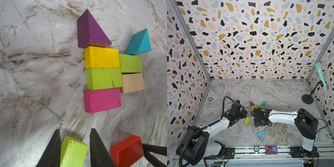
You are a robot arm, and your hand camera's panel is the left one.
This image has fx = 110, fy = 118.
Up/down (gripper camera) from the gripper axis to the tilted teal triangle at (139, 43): up
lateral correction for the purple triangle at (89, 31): right
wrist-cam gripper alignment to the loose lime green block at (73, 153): 3 mm left, 52 mm down
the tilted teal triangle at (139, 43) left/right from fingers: 116 mm right
